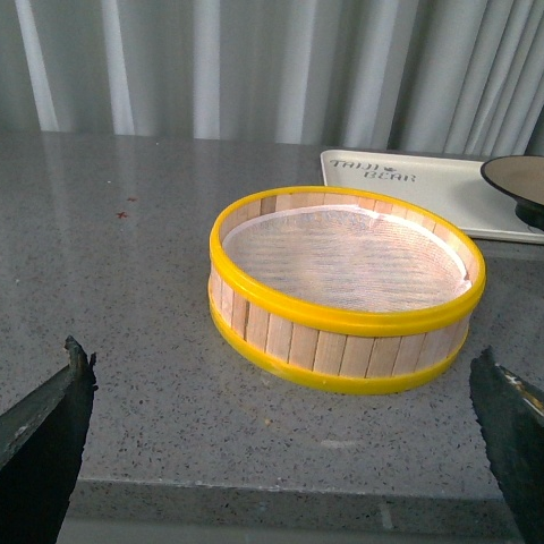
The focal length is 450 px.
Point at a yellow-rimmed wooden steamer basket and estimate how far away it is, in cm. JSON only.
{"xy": [349, 346], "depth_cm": 28.3}
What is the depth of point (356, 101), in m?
0.765
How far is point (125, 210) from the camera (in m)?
0.549
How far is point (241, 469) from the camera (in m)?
0.251
